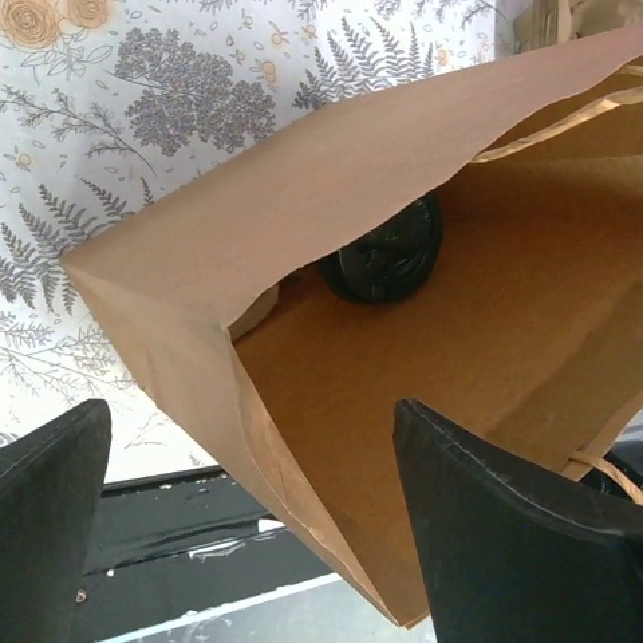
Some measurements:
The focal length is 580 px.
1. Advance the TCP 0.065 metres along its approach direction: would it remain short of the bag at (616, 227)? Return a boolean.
true
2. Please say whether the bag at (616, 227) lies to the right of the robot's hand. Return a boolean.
true
